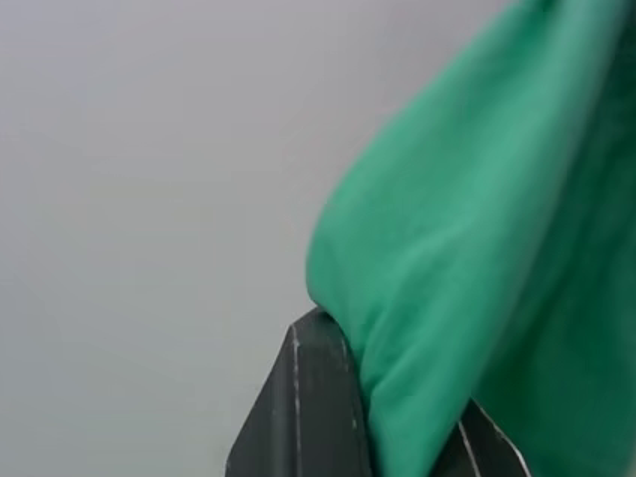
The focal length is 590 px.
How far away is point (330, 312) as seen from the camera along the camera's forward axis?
0.288 ft

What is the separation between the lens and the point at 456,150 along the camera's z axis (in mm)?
93

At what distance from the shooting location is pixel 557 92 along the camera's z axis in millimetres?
89

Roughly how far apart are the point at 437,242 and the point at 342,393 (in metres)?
0.025

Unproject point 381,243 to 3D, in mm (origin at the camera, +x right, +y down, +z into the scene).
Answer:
(9, 1, 89)

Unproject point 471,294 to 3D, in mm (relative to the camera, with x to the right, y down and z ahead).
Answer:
(18, 7, 72)

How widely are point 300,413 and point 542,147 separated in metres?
0.049

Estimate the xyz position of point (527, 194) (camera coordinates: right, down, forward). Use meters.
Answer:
(0.027, -0.006, 0.079)

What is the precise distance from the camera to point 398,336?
0.075m

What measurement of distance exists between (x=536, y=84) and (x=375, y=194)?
0.029 metres

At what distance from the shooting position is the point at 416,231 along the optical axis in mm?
86

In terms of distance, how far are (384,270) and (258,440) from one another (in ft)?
0.100

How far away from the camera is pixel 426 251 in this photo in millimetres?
81

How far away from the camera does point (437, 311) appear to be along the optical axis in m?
0.074

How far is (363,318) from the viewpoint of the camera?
0.269ft

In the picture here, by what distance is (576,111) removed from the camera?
8.8 cm
